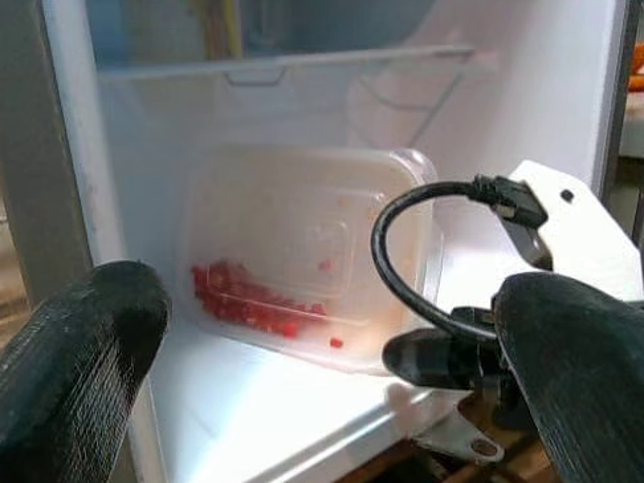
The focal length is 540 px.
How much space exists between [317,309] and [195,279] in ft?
0.327

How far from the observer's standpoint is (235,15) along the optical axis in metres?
0.326

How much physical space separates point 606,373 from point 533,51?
39.3cm

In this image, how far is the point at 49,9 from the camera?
152mm

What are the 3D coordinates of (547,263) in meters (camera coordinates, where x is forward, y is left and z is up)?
(0.212, -0.087, -0.008)

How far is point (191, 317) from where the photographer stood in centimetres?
38.6

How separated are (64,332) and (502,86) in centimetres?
43.0

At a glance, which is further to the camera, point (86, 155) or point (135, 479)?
point (135, 479)

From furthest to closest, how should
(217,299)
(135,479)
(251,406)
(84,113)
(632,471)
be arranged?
(217,299) → (251,406) → (135,479) → (84,113) → (632,471)

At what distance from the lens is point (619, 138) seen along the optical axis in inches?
15.28

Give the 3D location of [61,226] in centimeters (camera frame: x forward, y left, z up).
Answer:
(16.9, 8.4, 0.5)

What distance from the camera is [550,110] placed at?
0.411 meters

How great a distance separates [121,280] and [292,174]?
10.66 inches

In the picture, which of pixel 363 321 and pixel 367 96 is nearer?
pixel 363 321

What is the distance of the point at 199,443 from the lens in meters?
0.276

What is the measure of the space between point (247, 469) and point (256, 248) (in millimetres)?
157

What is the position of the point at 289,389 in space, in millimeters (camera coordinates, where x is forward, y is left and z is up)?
(318, 19, -88)

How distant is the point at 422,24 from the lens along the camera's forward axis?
47.3cm

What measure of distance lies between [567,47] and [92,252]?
0.360m

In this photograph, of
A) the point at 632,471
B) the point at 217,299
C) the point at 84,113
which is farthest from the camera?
the point at 217,299

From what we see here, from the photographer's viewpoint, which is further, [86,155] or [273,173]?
[273,173]

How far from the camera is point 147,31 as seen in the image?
0.301 metres

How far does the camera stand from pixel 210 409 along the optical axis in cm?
30.1
